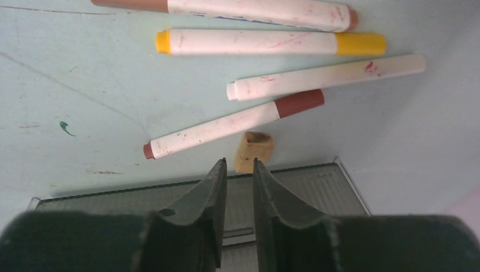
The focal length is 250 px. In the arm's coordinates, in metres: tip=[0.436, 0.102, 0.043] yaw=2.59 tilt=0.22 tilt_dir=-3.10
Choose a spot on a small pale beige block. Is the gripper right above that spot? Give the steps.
Small pale beige block: at (257, 144)
Spot straight below the gripper: (233, 138)
Offset right in the image ~ 0.013 m
Offset up in the image ~ 0.003 m
Image right, in the arm's axes = (cos(yaw), sin(yaw)) = (cos(2.59), sin(2.59)) = (-0.852, 0.524)
Image up, in the arm's axes = (-sin(yaw), cos(yaw)) = (-0.524, -0.852)
Move = offset right * image right + offset up * image up = 0.013 * (-0.852, 0.524) + 0.003 * (-0.524, -0.852) = (-0.013, 0.004) m
Goal = tip + move = (0.436, 0.102) + (-0.013, 0.004) = (0.423, 0.106) m
Length of the move = sqrt((-0.013)**2 + 0.004**2) = 0.014 m
Lined up (within 0.02 m)? 0.014 < 0.02, so yes
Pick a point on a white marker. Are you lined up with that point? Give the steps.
White marker: at (290, 82)
Spot straight below the gripper: (233, 138)
Offset right in the image ~ 0.035 m
Offset up in the image ~ 0.039 m
Image right, in the arm's axes = (cos(yaw), sin(yaw)) = (cos(2.59), sin(2.59)) = (-0.852, 0.524)
Image up, in the arm's axes = (-sin(yaw), cos(yaw)) = (-0.524, -0.852)
Move = offset right * image right + offset up * image up = 0.035 * (-0.852, 0.524) + 0.039 * (-0.524, -0.852) = (-0.050, -0.015) m
Goal = tip + move = (0.436, 0.102) + (-0.050, -0.015) = (0.386, 0.087) m
Length of the move = sqrt((-0.050)**2 + (-0.015)**2) = 0.052 m
Lined up (within 0.02 m)? 0.052 >= 0.02, so no
